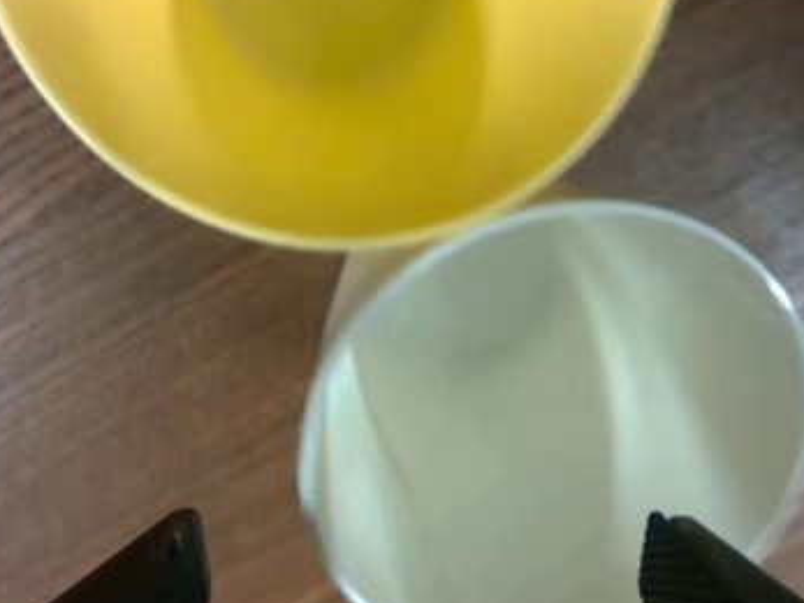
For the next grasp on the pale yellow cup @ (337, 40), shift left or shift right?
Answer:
Left
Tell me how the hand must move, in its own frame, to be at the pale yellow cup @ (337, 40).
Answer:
0.9 in to the left, 1.9 in up, 3.7 in forward
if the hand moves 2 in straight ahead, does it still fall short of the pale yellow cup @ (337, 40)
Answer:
Yes
